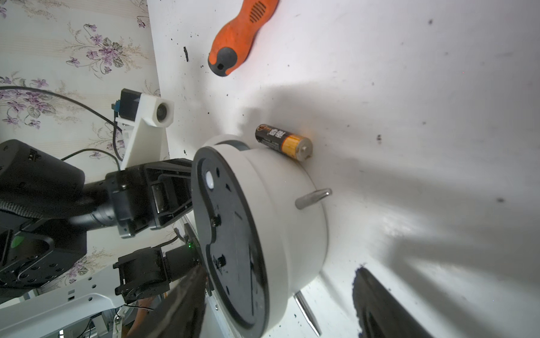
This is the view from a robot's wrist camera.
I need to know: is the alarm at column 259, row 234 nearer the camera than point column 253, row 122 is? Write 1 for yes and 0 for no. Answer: 1
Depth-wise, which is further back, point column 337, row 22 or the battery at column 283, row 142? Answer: the battery at column 283, row 142
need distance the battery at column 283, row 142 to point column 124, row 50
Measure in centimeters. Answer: ~68.8 centimeters
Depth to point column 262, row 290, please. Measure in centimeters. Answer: ~10.1 centimeters
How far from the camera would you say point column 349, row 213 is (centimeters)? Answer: ~11.2 centimeters
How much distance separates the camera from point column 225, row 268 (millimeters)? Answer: ~145 millimeters
